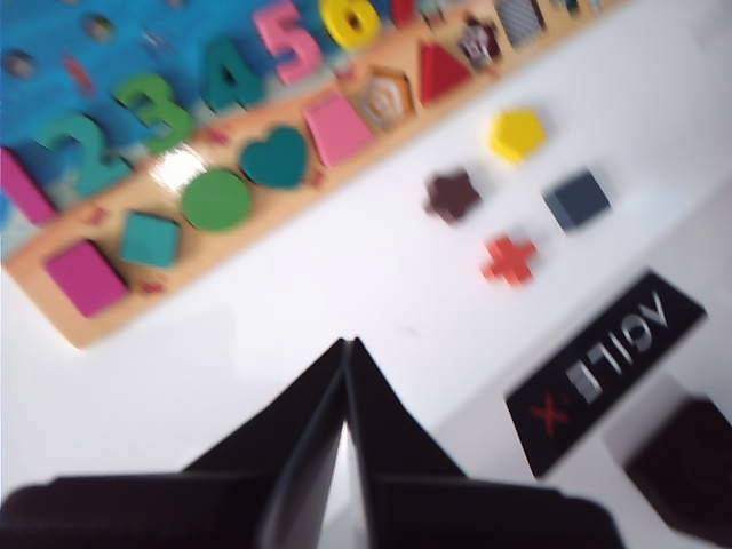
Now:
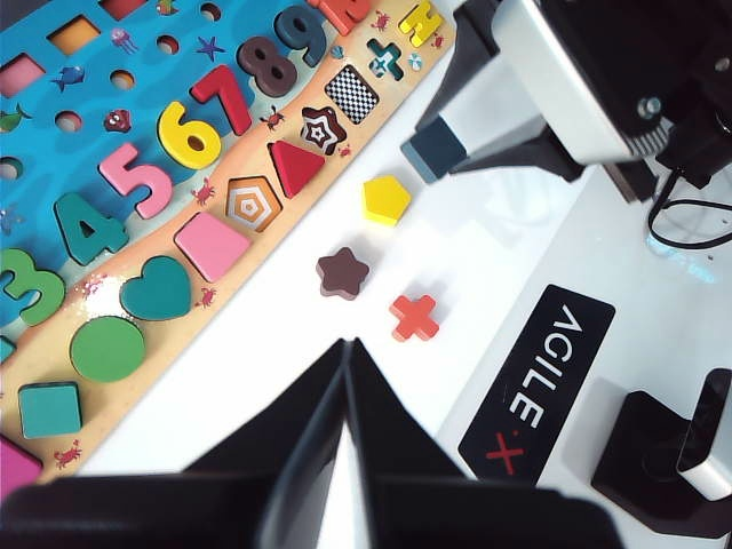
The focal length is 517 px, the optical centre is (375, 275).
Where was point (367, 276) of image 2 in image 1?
[476, 206]
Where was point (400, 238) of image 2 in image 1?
[521, 177]
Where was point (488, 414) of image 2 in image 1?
[546, 374]
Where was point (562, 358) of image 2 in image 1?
[636, 344]
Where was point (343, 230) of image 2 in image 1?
[467, 153]
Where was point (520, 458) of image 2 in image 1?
[563, 425]
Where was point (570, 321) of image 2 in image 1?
[656, 310]
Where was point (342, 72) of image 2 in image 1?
out of view
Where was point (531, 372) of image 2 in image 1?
[601, 347]
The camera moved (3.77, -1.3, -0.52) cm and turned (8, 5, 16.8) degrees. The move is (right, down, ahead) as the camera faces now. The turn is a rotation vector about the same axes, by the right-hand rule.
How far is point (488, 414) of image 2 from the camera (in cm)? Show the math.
Same point in image 1: (546, 374)
Lens distortion: small
With the camera's turn undone = (546, 374) rotated by (-8, -5, -16.8) degrees = (534, 398)
Parallax in x = 534 - 488 = 46 px
Pixels from centre = 534 - 375 = 159 px
Depth = (focal length × move right - pixels from centre × move ahead) / parallax = (517 × 3.77 - 159 × (-0.52)) / 46 = (1949.09 - (-82.68)) / 46 = 2031.77 / 46 = 44.2 cm
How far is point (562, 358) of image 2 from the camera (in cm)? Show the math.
Same point in image 1: (636, 344)
Lens distortion: small
With the camera's turn undone = (636, 344) rotated by (-8, -5, -16.8) degrees = (605, 343)
Parallax in x = 605 - 562 = 43 px
Pixels from centre = 605 - 375 = 230 px
Depth = (focal length × move right - pixels from centre × move ahead) / parallax = (517 × 3.77 - 230 × (-0.52)) / 43 = (1949.09 - (-119.6)) / 43 = 2068.69 / 43 = 48.1 cm
